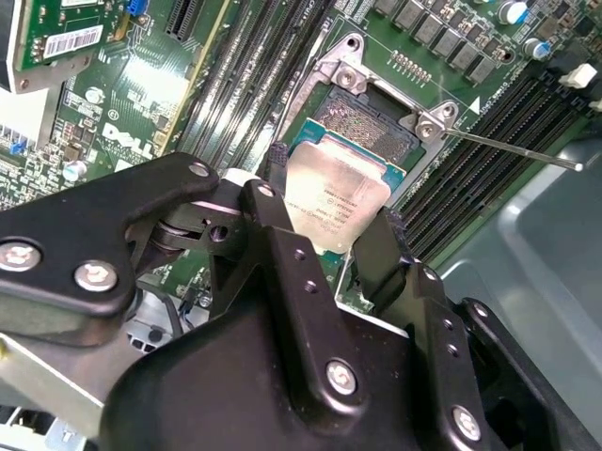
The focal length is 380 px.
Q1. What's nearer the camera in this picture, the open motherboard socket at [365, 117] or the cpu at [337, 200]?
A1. cpu

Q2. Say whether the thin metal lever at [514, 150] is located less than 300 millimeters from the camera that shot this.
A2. Yes

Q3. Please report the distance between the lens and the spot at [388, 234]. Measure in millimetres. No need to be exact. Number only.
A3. 139

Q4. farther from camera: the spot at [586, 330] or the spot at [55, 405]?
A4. spot at [586, 330]

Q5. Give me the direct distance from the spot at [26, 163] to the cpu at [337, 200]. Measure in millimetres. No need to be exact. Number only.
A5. 172

